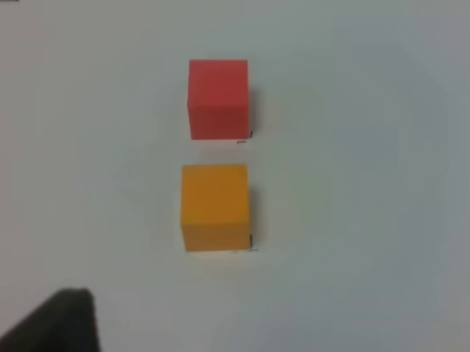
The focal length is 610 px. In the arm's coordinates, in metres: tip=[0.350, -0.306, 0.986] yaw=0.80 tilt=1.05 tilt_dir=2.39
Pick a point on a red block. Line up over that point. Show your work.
Red block: pixel (218, 81)
Spot straight below the gripper: below the image
Gap right in the image ≈ -0.033 m
Gap up in the image ≈ 0.247 m
Image right, in the arm's axes = (cos(yaw), sin(yaw)) = (cos(0.80), sin(0.80)) = (0.697, 0.717)
Image up, in the arm's axes = (-sin(yaw), cos(yaw)) = (-0.717, 0.697)
Move = gap right × image right + gap up × image up = -0.033 × (0.697, 0.717) + 0.247 × (-0.717, 0.697) = (-0.200, 0.148) m
Target = tip + move = (0.350, -0.306) + (-0.200, 0.148) = (0.150, -0.158) m
Length of the move = √((-0.200)² + 0.148²) = 0.249 m
Already lined up (within 0.02 m)? 0.249 ≥ 0.02, so no
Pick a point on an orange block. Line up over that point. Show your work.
Orange block: pixel (213, 189)
Spot straight below the gripper: below the image
Gap right in the image ≈ -0.033 m
Gap up in the image ≈ 0.160 m
Image right, in the arm's axes = (cos(yaw), sin(yaw)) = (cos(0.80), sin(0.80)) = (0.697, 0.717)
Image up, in the arm's axes = (-sin(yaw), cos(yaw)) = (-0.717, 0.697)
Move = gap right × image right + gap up × image up = -0.033 × (0.697, 0.717) + 0.160 × (-0.717, 0.697) = (-0.138, 0.088) m
Target = tip + move = (0.350, -0.306) + (-0.138, 0.088) = (0.212, -0.218) m
Length of the move = √((-0.138)² + 0.088²) = 0.164 m
Already lined up (within 0.02 m)? 0.164 ≥ 0.02, so no
